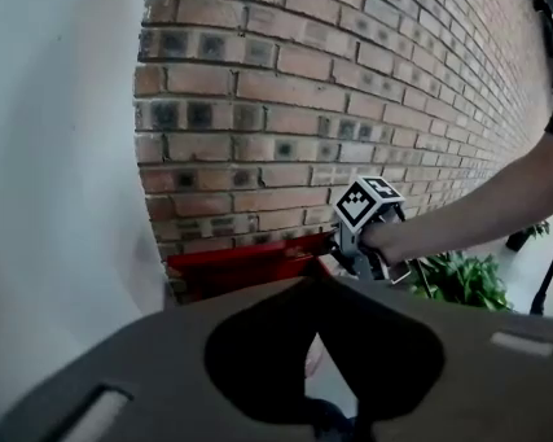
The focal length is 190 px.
At which pixel can you see a green plant, and how far away, in centimetres? (Use "skip" if it's out of view.)
column 465, row 280, 53.2cm
